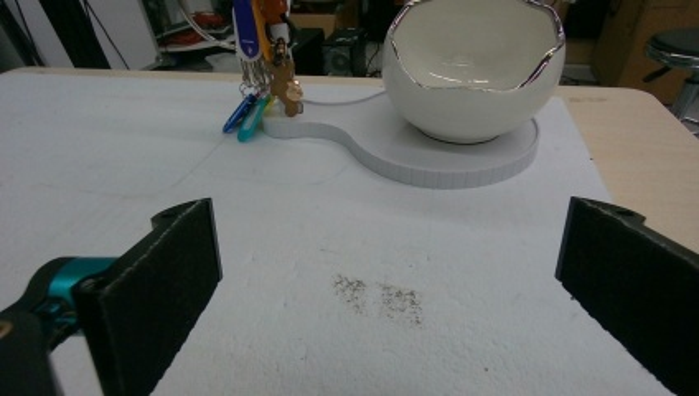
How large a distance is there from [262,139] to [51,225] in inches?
6.96

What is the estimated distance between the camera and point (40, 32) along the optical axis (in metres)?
1.280

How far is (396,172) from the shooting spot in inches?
10.84

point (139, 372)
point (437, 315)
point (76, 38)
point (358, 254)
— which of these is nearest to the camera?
point (139, 372)

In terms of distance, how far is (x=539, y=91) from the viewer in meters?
0.242

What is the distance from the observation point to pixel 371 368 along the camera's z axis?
0.167 meters

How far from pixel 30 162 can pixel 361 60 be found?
167.0 centimetres

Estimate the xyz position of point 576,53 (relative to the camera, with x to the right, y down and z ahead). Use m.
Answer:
(1.342, -0.855, 2.091)

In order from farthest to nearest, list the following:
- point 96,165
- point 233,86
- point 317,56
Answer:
1. point 317,56
2. point 233,86
3. point 96,165

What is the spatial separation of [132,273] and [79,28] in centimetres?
151.9

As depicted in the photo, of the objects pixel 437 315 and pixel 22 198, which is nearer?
pixel 437 315

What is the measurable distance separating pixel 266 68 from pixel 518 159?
22.4 centimetres

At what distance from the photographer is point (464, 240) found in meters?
0.227

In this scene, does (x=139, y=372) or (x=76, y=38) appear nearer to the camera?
(x=139, y=372)

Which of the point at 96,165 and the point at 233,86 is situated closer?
the point at 96,165

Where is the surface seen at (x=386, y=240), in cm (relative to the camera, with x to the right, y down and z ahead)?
(2.5, 2.7, 23.1)

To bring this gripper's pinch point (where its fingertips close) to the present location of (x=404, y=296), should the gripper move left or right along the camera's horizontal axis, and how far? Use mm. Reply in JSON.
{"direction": "right", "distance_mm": 22}

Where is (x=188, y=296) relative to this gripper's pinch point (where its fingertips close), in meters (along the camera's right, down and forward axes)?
(-0.044, 0.013, -0.034)

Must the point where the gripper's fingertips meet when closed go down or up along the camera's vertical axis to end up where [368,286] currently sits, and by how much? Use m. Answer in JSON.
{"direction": "down", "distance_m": 0.041}

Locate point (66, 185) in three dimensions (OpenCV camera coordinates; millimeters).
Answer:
(-238, -11, 300)

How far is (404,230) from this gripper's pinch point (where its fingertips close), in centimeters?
12.9

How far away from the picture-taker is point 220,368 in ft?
0.559

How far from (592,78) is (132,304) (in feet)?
7.980

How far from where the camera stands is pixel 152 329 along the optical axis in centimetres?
6.6

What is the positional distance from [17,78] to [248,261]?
1.898 ft

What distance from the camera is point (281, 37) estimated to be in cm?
30.2

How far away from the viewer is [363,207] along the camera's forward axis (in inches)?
10.14
